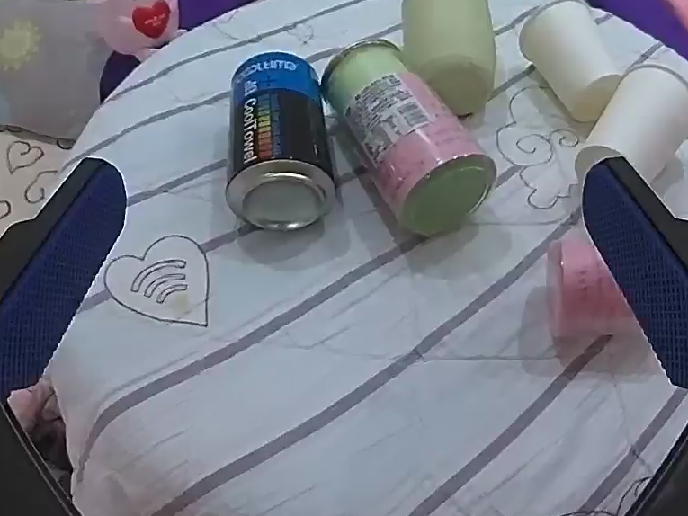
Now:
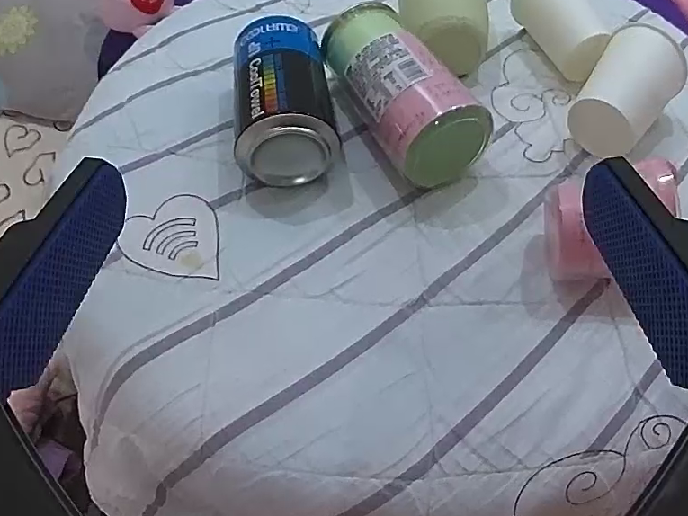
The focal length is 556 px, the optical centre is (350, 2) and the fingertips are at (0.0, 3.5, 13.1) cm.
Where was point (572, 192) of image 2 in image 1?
[575, 243]
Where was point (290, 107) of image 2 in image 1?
[285, 152]
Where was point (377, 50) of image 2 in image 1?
[378, 92]
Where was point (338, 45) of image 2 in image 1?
[339, 83]
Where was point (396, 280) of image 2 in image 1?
[390, 332]
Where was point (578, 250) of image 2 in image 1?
[580, 305]
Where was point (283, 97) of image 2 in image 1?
[277, 141]
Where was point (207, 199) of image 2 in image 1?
[198, 241]
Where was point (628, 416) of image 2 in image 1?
[621, 477]
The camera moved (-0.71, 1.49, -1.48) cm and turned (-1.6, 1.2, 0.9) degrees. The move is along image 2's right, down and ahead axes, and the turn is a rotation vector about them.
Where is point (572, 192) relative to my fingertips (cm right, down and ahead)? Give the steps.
Match in image 1: (575, 243)
Lens distortion: too large to triangulate
Depth by eye ≈ 26.7 cm
Right of the camera ≈ 11.8 cm
Down from the camera ≈ 10.2 cm
From the fingertips = (right, down, depth) - fingertips = (11.8, 10.2, 26.7) - (0.0, 3.5, 13.1) = (11.8, 6.7, 13.6) cm
Is that point where the fingertips would close? no
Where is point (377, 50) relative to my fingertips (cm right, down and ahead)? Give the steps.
Match in image 1: (378, 92)
Lens distortion: small
Without the rotation = (378, 92) rotated by (1.6, -1.2, -0.9) degrees = (368, 76)
Shift in y = 76 - 50 = 26 px
Pixels from centre = 76 - 2 = 74 px
Depth = (focal length * move down - pixels from centre * move ahead) / shift = (556 * 1.49 - 74 * (-1.48)) / 26 = (828.44 - (-109.52)) / 26 = 937.96 / 26 = 36.1 cm
Right of the camera = (x - centre x) * depth / focal length = (377 - 350) * 36.1 / 556 = 1.8 cm
Down from the camera = (y - centre y) * depth / focal length = (50 - 2) * 36.1 / 556 = 3.1 cm
From the fingertips = (right, down, depth) - fingertips = (1.8, 3.1, 36.1) - (0.0, 3.5, 13.1) = (1.8, -0.4, 23.0) cm
Is that point where the fingertips would close? no
